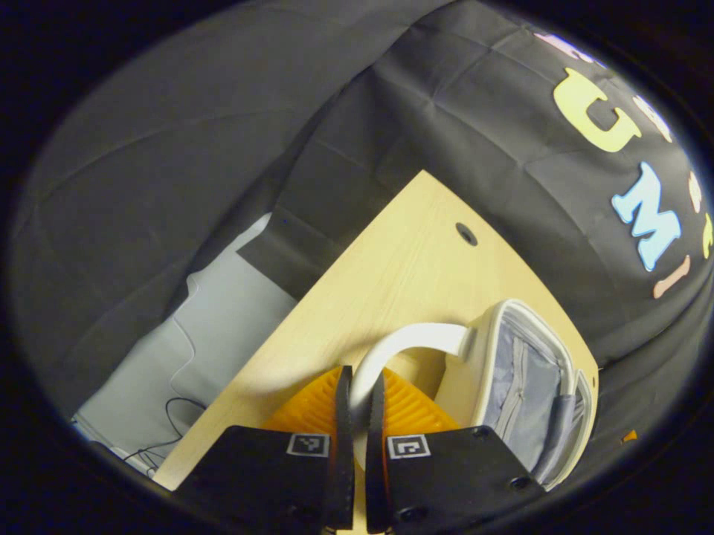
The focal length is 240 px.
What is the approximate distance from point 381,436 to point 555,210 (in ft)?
3.04

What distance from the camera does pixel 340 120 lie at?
0.79 meters

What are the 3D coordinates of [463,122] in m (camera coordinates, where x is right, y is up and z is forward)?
(0.363, 0.575, 0.616)

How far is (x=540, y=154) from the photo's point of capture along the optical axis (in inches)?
21.21

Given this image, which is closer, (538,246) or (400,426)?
(400,426)

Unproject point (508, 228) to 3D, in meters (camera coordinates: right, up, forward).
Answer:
(0.554, 0.167, 0.738)

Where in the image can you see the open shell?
(526, 371)

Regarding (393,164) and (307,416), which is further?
(393,164)

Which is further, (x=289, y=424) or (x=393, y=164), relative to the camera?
(x=393, y=164)

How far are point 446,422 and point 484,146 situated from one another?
0.88 meters

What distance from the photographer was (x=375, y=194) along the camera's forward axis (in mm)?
925

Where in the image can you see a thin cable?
[167,404]

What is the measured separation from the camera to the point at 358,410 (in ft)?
0.34

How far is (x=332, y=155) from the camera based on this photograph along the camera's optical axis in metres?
0.90

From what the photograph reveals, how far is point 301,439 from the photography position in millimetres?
64

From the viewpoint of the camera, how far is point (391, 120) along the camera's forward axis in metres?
0.72

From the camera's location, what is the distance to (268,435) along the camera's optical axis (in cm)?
6.4

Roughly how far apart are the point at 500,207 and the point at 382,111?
59.5 centimetres

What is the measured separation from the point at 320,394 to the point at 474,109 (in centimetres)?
93.5
